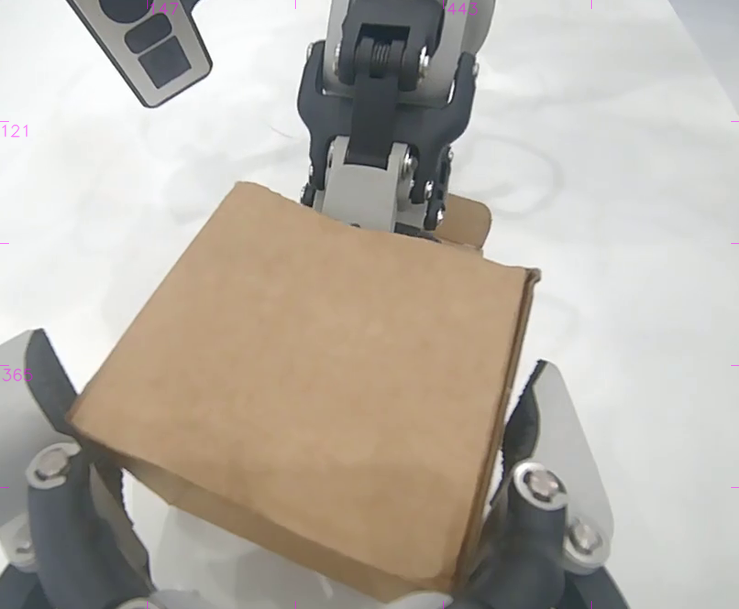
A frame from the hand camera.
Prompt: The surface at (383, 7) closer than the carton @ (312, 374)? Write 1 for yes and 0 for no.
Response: 0

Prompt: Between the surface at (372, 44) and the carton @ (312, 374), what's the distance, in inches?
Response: ~3.5 inches.

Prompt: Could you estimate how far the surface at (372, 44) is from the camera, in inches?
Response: ~4.8 inches.

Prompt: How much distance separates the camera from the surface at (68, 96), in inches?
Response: ~10.6 inches.

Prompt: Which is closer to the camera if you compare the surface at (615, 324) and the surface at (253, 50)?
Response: The surface at (615, 324).

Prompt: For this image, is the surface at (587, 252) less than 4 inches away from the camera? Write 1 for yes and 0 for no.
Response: 0

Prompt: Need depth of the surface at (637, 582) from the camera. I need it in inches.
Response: ~5.8 inches.

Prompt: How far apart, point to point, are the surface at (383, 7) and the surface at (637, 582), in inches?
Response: ~7.7 inches.

